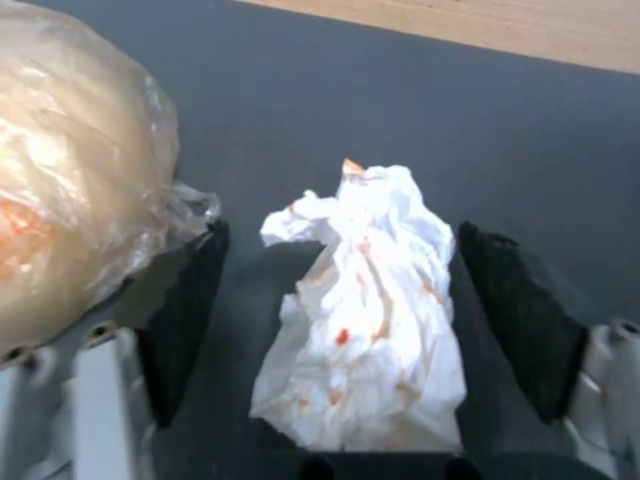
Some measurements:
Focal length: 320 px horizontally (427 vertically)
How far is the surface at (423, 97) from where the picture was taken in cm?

15.4 cm

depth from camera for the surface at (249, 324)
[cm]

10.3 cm

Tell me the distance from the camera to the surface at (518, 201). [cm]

13.1 cm

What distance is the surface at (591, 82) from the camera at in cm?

17.7 cm

